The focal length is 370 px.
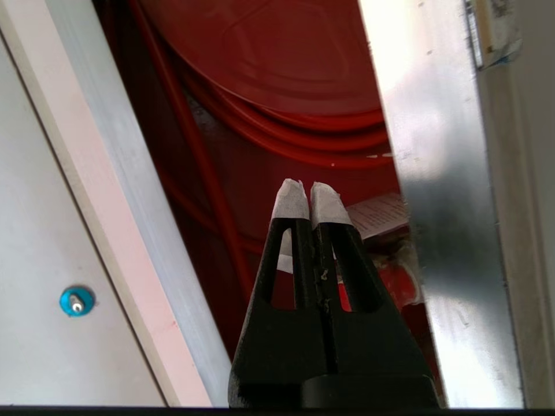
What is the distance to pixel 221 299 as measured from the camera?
0.493 metres

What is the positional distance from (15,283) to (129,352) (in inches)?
8.01

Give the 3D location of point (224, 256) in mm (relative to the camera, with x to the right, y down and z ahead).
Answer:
(-70, 64, 493)

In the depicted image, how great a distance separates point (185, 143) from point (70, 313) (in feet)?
1.155

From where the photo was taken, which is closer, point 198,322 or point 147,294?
point 198,322

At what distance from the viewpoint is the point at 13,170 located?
0.532 meters

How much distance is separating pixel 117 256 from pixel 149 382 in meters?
0.239

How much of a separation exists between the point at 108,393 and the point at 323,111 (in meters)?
0.567

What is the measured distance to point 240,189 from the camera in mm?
528

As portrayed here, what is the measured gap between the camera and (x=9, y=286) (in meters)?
0.555

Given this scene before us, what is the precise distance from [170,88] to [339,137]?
0.222m

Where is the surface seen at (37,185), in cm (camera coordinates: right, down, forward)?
(-35.2, -3.4, 54.2)

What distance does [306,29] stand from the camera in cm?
37.5

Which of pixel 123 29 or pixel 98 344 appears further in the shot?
pixel 98 344

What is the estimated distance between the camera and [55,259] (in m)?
0.564

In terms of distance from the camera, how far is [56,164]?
0.542m

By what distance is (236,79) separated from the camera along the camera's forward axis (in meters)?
0.390

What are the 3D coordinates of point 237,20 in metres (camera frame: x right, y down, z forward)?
(-0.039, -0.183, 0.363)

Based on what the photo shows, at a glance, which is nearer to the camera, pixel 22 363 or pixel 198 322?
pixel 198 322

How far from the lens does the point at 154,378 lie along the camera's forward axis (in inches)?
24.74

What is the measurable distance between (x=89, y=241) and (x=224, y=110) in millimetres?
303
